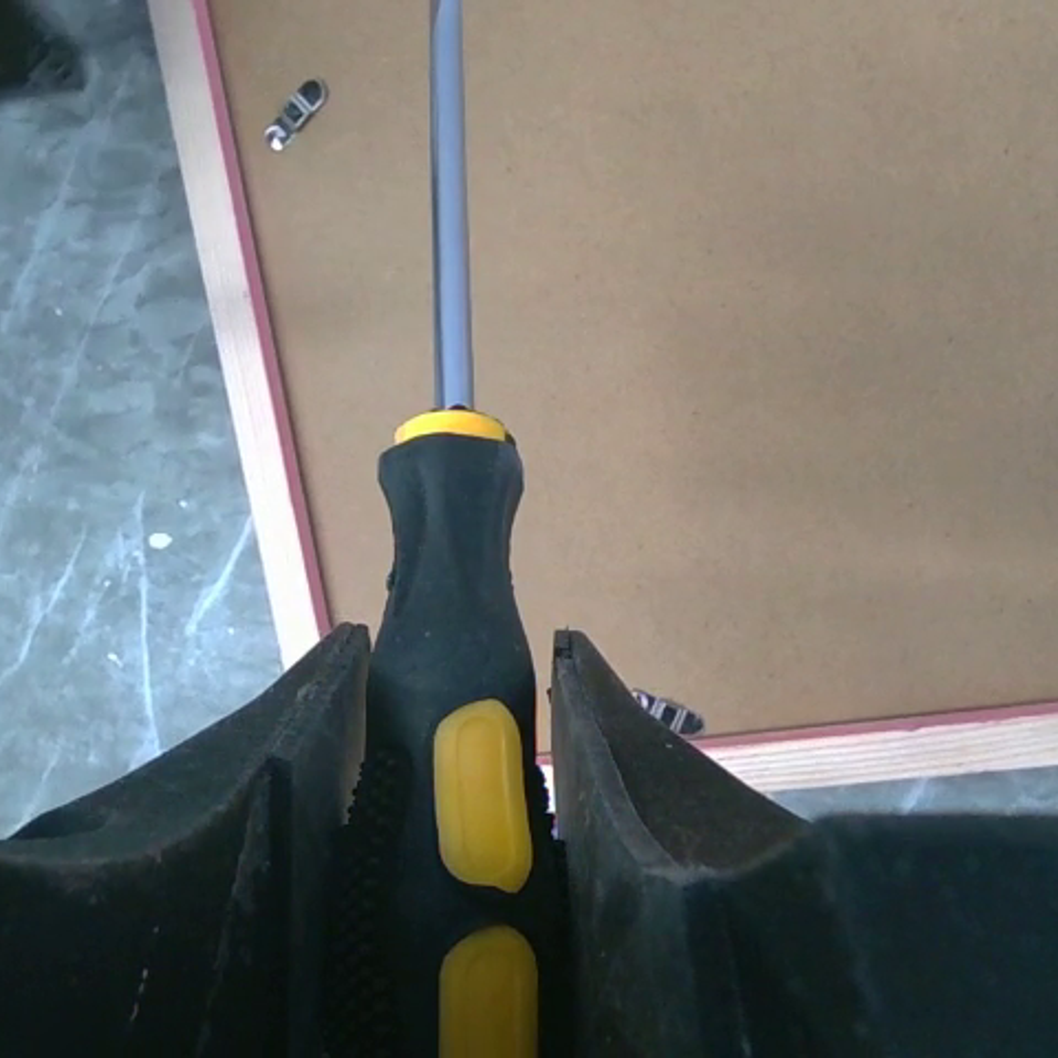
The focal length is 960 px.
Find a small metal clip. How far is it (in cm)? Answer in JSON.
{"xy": [303, 104], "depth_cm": 27.6}
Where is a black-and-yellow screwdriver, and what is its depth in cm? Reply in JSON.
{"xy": [444, 959], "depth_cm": 9.6}
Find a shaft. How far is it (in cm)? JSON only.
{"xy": [450, 270], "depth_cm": 16.6}
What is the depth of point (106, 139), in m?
0.301
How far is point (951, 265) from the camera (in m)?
0.244
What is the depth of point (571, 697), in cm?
11.1
